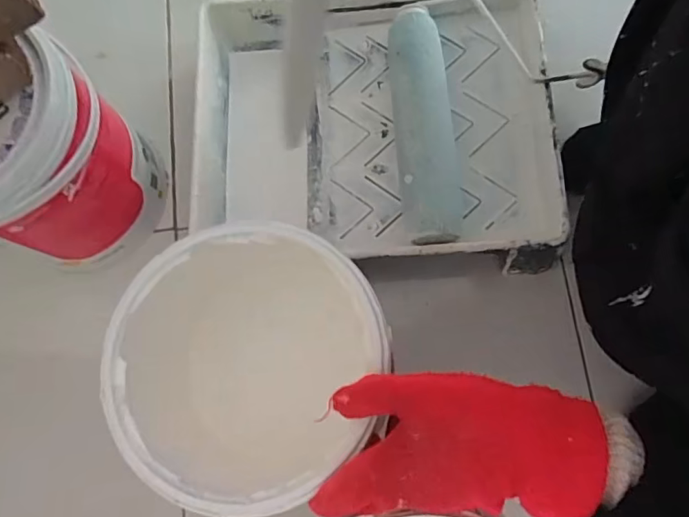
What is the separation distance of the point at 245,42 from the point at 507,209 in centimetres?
34.6

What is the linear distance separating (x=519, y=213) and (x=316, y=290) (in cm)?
20.9

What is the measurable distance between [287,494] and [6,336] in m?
0.459

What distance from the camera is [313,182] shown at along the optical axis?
1.756 ft

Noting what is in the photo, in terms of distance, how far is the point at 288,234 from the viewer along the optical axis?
33.8 centimetres

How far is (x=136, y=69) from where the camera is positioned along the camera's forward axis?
0.615 metres

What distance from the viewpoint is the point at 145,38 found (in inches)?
24.26

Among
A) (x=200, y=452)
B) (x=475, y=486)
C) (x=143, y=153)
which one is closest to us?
(x=475, y=486)

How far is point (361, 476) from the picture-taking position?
0.278 meters

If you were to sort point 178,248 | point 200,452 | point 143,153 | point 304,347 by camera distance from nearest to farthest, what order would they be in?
1. point 178,248
2. point 200,452
3. point 304,347
4. point 143,153

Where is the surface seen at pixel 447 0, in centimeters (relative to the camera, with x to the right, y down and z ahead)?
(11.0, -27.1, 51.2)

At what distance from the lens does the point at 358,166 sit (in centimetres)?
51.8

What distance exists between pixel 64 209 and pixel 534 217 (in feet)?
1.361

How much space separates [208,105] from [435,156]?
0.811 ft

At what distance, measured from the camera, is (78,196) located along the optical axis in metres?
0.423

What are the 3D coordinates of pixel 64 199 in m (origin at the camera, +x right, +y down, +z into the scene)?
(-0.223, -0.047, 0.412)

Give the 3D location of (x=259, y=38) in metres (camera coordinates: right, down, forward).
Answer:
(-0.094, -0.247, 0.559)

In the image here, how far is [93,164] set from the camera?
426mm

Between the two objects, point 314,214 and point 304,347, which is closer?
point 304,347

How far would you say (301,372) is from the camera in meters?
0.456

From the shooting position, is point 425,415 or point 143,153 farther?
point 143,153

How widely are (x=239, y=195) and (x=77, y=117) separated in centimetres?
20.5
